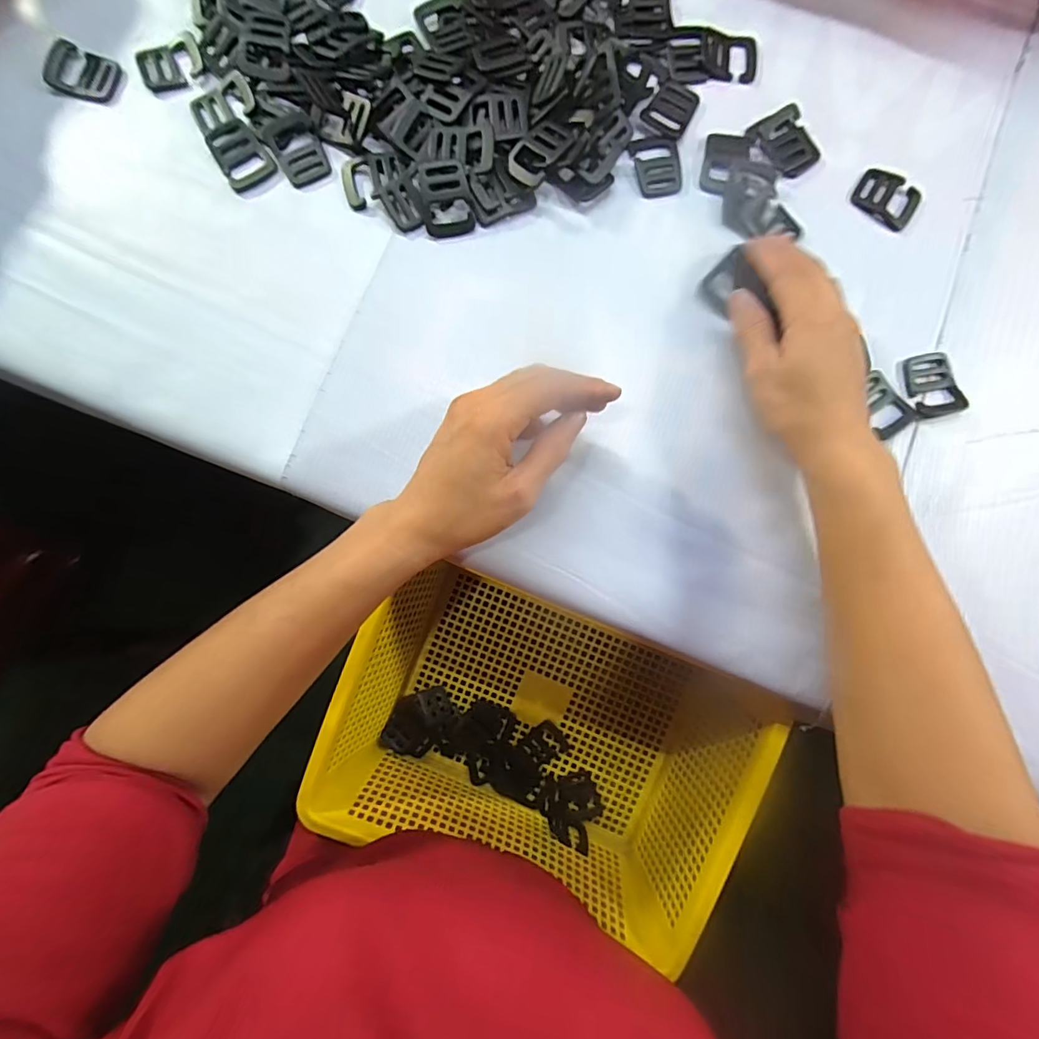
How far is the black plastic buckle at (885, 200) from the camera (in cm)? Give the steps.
Edge pixels: (859, 177), (914, 216)
True size ~ 4.6 cm
Apparent size = sqrt((914 - 859)**2 + (216 - 177)**2) = 67 px
Focal length ~ 490 px
Depth = focal length * true size / apparent size = 490 * 4.6 / 67 = 33.6 cm
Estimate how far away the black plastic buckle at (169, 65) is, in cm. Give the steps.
Edge pixels: (141, 78), (201, 54)
True size ~ 4.3 cm
Apparent size = sqrt((201 - 141)**2 + (78 - 54)**2) = 65 px
Depth = focal length * true size / apparent size = 490 * 4.3 / 65 = 32.4 cm
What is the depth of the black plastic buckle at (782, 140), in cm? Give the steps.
Edge pixels: (767, 115), (801, 175)
True size ~ 4.7 cm
Apparent size = sqrt((801 - 767)**2 + (175 - 115)**2) = 69 px
Depth = focal length * true size / apparent size = 490 * 4.7 / 69 = 33.4 cm
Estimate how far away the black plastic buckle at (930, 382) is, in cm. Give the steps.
Edge pixels: (916, 355), (945, 416)
True size ~ 4.5 cm
Apparent size = sqrt((945 - 916)**2 + (416 - 355)**2) = 68 px
Depth = focal length * true size / apparent size = 490 * 4.5 / 68 = 32.4 cm
